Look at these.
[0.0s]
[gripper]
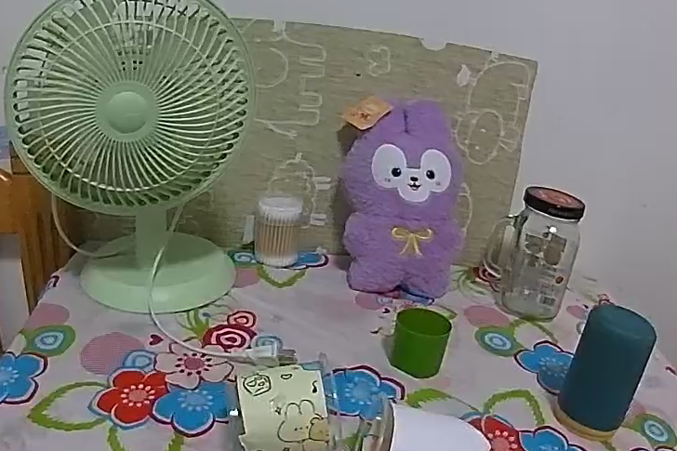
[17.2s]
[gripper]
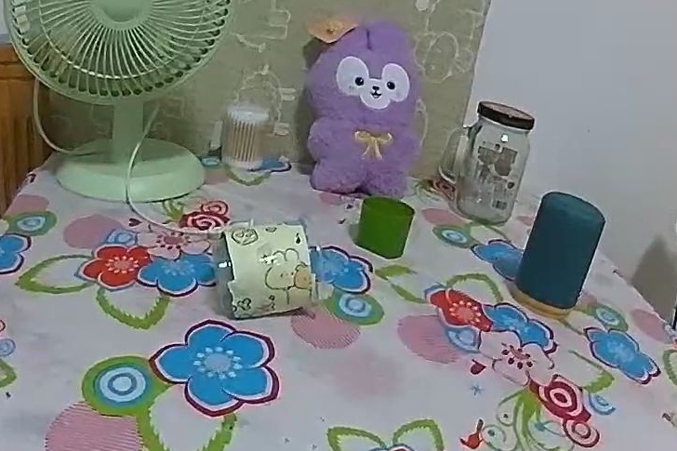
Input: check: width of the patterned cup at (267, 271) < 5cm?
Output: no
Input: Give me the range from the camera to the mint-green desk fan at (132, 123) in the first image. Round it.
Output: The camera is 44cm from the mint-green desk fan at (132, 123) in the first image.
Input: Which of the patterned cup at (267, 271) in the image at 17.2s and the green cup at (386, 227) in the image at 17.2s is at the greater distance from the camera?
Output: The green cup.
